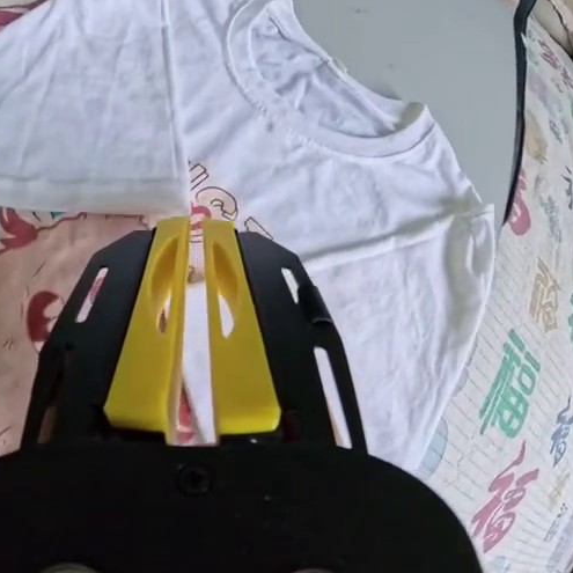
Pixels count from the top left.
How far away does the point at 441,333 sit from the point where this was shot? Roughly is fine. 276 mm
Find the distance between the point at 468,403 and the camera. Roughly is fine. 312 mm
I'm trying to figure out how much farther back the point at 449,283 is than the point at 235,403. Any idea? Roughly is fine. 218 mm
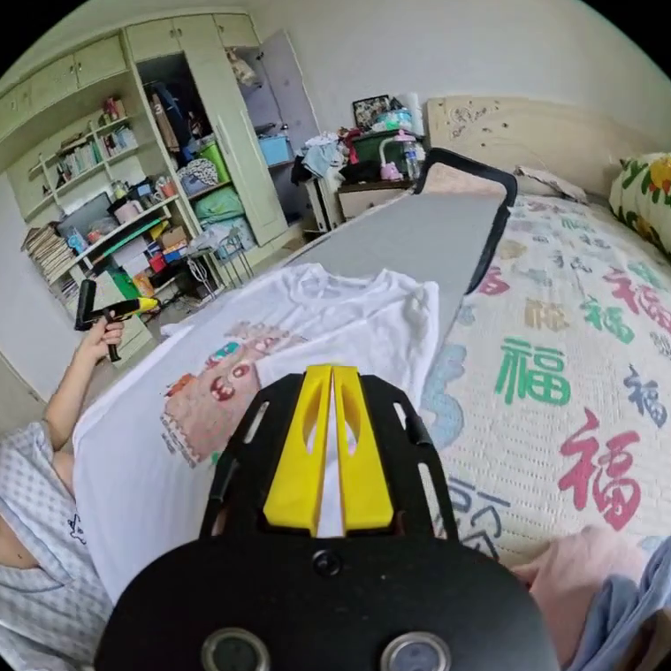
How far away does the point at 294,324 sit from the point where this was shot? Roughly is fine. 446 mm
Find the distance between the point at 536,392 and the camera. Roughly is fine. 240 mm
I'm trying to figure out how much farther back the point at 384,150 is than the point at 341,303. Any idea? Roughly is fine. 1164 mm
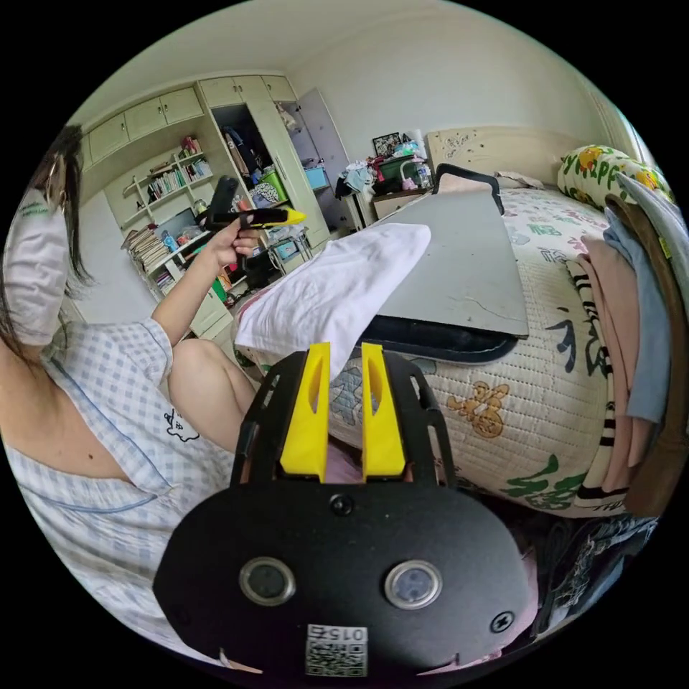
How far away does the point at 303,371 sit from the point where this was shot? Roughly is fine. 98 mm
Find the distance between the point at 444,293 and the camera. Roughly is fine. 256 mm
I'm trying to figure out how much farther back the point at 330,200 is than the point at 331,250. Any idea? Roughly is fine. 2237 mm
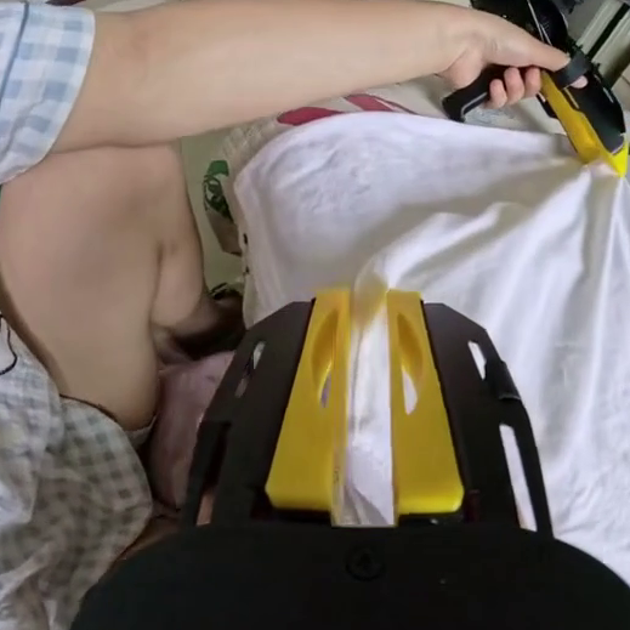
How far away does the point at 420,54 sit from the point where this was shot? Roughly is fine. 197 mm
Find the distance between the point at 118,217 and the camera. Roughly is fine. 250 mm
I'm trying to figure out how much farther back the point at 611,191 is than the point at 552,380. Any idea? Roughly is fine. 52 mm
